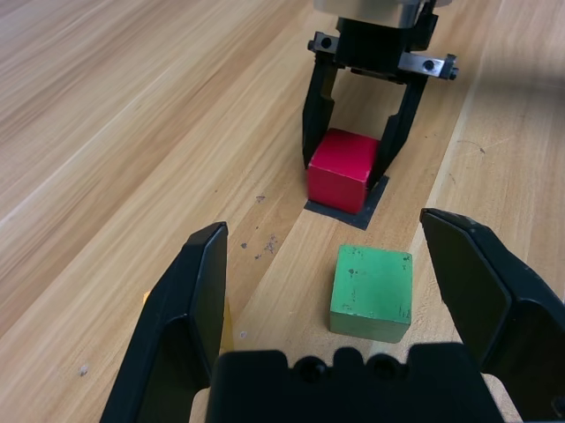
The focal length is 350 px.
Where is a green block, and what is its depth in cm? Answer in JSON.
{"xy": [372, 292], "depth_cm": 18.3}
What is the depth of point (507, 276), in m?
0.080
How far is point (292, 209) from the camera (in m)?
0.266
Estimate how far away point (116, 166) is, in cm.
31.4
